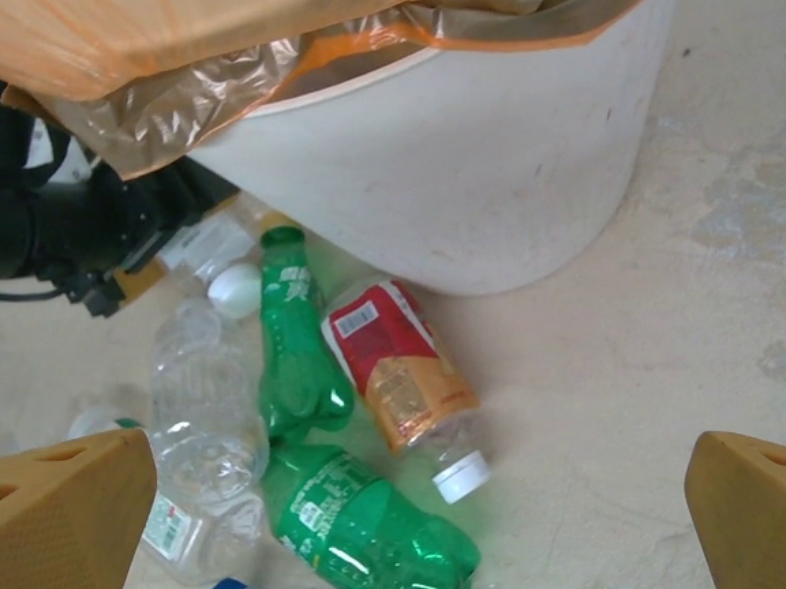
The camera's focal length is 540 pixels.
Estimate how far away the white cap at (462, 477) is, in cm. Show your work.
Physical size: about 3.1 cm
Edge pixels: (440, 492), (487, 462)
Apparent size = sqrt((487 - 440)^2 + (492 - 462)^2) = 56 px
Depth = focal length * physical size / apparent size = 540 * 3.1 / 56 = 29.9 cm
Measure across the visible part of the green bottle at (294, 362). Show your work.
Physical size: about 11.3 cm
Edge pixels: (262, 260), (315, 426)
Apparent size = sqrt((315 - 262)^2 + (426 - 260)^2) = 174 px
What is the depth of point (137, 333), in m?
0.440
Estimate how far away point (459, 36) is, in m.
0.113
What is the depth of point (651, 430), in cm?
30.1
